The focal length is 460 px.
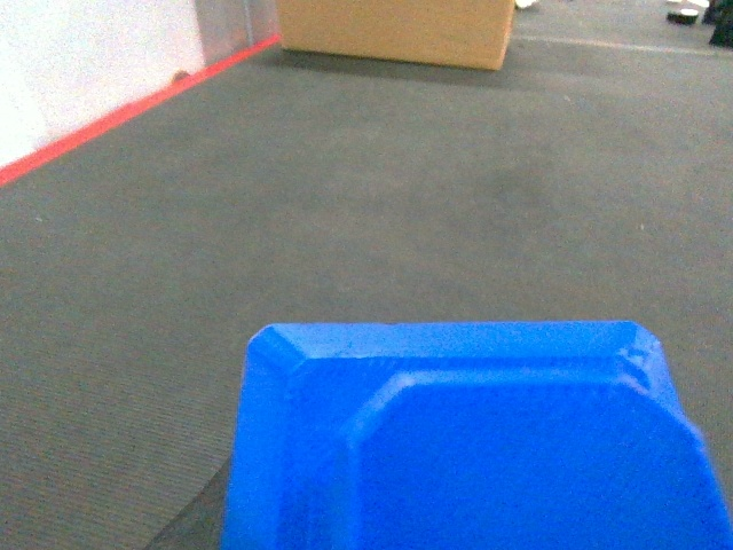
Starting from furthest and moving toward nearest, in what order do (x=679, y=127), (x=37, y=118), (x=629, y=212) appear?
(x=679, y=127), (x=37, y=118), (x=629, y=212)

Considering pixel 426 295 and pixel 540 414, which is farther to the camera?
pixel 426 295

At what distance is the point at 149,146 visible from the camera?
579 millimetres

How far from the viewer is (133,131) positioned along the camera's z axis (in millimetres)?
616

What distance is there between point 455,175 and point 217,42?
64.6cm

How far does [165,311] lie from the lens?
1.121 ft

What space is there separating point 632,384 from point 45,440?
30.2 cm

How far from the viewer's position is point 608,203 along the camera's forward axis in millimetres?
494

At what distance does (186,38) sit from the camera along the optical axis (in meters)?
0.809

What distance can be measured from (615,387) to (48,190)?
57.6 cm

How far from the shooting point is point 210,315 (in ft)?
1.117

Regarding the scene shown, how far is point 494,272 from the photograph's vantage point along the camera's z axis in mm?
390

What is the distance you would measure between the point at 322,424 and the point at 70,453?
0.251m

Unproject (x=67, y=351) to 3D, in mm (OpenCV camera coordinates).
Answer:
(-207, 43, 309)

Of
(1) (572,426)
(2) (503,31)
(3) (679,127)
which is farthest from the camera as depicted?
(2) (503,31)

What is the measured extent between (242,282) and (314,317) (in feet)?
0.245

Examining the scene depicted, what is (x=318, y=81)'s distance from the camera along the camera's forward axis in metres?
0.815

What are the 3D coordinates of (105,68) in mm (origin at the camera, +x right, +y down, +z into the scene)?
(-386, -313, 657)

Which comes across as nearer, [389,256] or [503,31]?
[389,256]

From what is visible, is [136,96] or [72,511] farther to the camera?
[136,96]

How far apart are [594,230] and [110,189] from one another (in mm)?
498

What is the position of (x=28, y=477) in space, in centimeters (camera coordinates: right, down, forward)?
(-18.2, 10.0, 24.1)

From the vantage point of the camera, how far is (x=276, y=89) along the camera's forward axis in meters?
0.776
